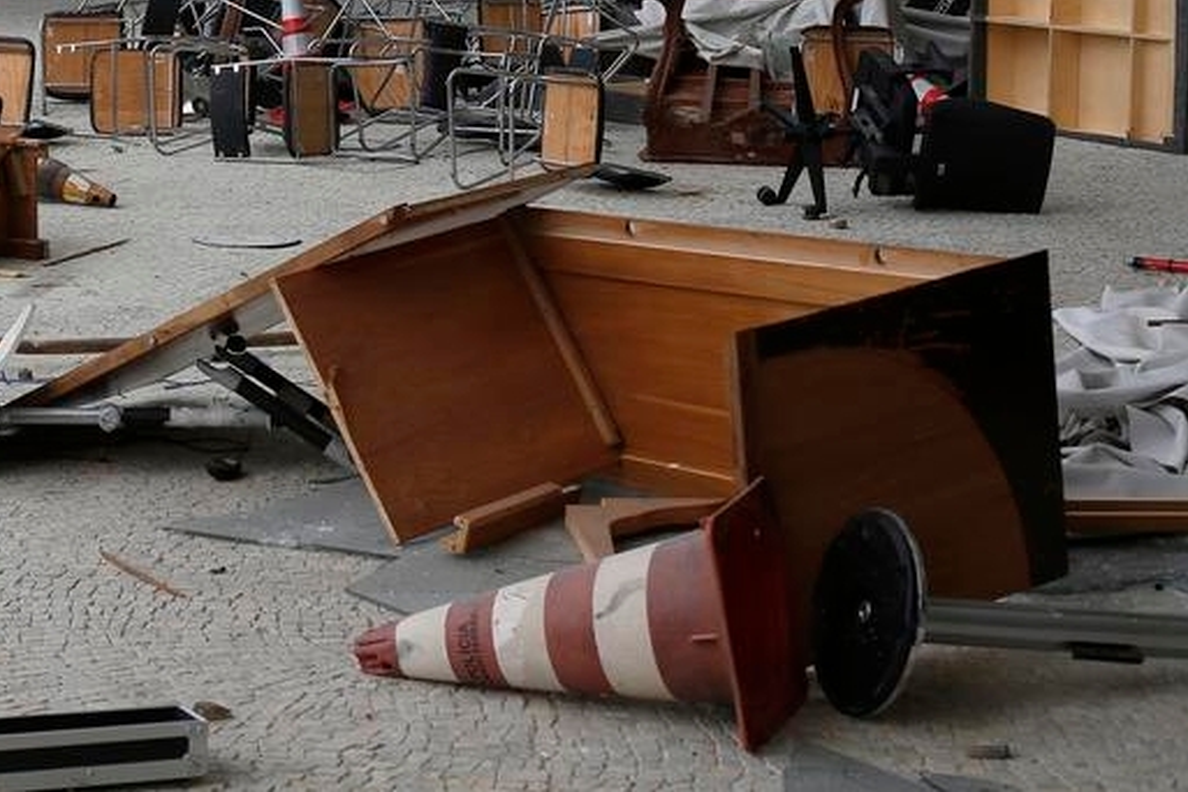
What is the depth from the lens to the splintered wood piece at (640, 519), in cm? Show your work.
Opposite edges: (566, 531), (722, 502)
Actual size parallel to the image plane ≈ 37.4 cm
Apparent size = √((722 - 566)² + (531 - 502)²) = 159 px
Focal length ≈ 2430 px
Distance = focal length × actual size / apparent size = 2430 × 37.4 / 159 = 571.6 cm
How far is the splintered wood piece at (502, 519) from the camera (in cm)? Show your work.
Opposite edges: (446, 541), (574, 492)
Actual size parallel to the image plane ≈ 33.6 cm
Apparent size = √((574 - 446)² + (541 - 492)²) = 137 px
Distance = focal length × actual size / apparent size = 2430 × 33.6 / 137 = 596.0 cm
